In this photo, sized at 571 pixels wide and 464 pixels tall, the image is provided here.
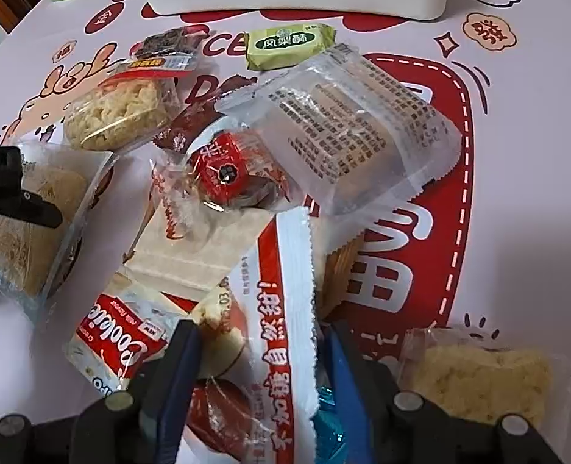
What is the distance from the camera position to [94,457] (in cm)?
5.3

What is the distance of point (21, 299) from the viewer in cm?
20.6

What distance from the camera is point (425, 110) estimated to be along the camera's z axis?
0.608 feet

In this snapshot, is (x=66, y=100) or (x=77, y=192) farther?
(x=66, y=100)

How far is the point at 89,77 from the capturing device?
0.32 meters

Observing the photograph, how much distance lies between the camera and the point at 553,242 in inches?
7.02

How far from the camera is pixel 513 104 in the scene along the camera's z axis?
0.22 m

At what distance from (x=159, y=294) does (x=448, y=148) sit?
0.18m

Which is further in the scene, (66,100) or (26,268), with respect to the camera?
(66,100)

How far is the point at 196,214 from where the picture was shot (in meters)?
0.20

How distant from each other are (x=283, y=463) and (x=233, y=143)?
0.16m

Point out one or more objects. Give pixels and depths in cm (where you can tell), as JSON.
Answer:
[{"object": "bread packet", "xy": [60, 191], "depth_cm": 22.6}, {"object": "yellow crisp block", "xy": [486, 381], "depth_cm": 13.3}, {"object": "long red-and-white snack packet", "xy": [282, 302], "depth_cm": 10.9}, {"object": "red-and-white cream packet", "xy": [120, 344], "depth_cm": 18.4}, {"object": "big clear packet", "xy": [358, 130]}, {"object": "rice-crisp packet", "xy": [120, 112], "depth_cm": 24.7}]

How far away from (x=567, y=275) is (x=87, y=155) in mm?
329

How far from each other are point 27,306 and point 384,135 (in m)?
0.25

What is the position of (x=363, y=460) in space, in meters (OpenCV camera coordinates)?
(0.017, 0.047, 0.065)

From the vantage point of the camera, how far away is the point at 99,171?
0.783 ft

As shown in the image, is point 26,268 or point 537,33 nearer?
point 26,268

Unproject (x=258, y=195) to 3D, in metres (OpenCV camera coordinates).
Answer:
(-0.015, -0.020, 0.205)
